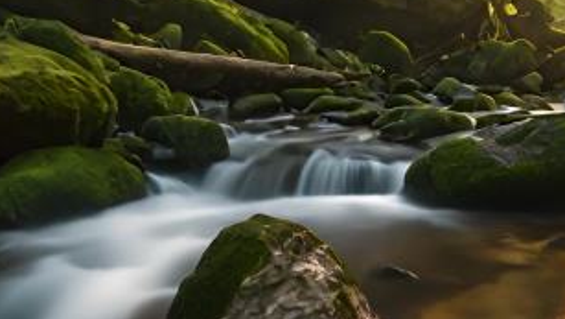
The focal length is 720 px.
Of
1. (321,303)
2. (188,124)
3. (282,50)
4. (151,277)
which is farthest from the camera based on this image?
(282,50)

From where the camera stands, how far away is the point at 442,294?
14.5ft

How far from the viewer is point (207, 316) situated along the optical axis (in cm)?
327

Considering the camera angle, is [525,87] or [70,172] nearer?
[70,172]

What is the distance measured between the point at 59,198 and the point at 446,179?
10.6 ft

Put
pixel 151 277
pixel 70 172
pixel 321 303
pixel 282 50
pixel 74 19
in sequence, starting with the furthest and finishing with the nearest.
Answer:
pixel 282 50 > pixel 74 19 > pixel 70 172 > pixel 151 277 > pixel 321 303

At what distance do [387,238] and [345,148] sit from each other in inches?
110

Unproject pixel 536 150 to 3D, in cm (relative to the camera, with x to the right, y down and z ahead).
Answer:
(219, -8, 596)

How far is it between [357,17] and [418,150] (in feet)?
25.2

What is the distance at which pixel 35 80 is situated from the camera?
6308 millimetres

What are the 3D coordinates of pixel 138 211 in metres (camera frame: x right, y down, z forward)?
(-1.21, 0.44, 6.47)

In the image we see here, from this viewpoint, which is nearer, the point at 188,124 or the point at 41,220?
the point at 41,220

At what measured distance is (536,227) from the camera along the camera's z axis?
5.58 m

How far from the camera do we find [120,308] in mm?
4599

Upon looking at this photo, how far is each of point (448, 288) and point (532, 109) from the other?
27.7 ft

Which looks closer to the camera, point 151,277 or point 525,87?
point 151,277

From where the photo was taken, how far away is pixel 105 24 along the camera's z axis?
10.9 meters

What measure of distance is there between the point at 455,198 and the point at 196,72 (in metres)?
5.33

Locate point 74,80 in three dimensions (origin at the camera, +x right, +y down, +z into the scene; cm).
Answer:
(-178, -69, 661)

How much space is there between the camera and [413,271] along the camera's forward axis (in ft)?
15.9

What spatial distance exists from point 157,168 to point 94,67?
4.43 feet

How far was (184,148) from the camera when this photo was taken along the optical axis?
779 cm

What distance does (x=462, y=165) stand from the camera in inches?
248
